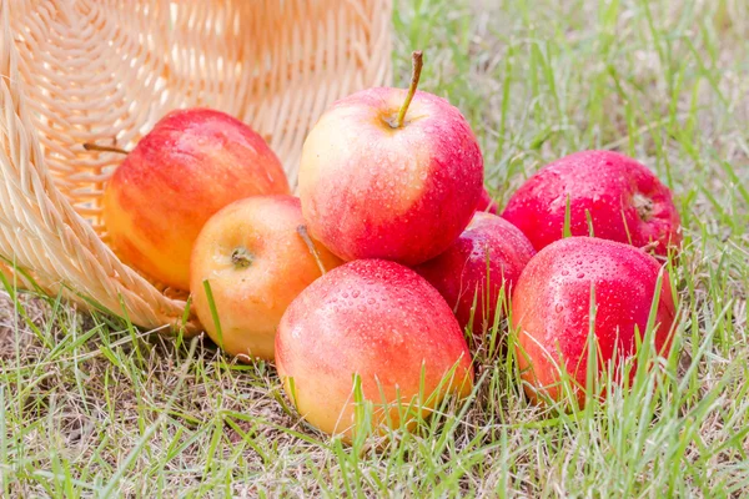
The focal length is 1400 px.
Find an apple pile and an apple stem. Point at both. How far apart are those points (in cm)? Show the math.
Apple pile: pixel (398, 257), depth ≈ 54.9 cm
Apple stem: pixel (412, 86), depth ≈ 53.9 cm
Offset in the image plane ≈ 6.6 cm
Depth offset = 54.9 - 53.9 = 1.0 cm
Distance = √(offset in the image plane² + depth offset²) = √(6.6² + 1.0²) = 6.7 cm
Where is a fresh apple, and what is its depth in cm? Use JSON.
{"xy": [391, 175], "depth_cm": 53.1}
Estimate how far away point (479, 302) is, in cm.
56.6
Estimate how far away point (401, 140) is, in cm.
53.4
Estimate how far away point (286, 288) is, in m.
0.565
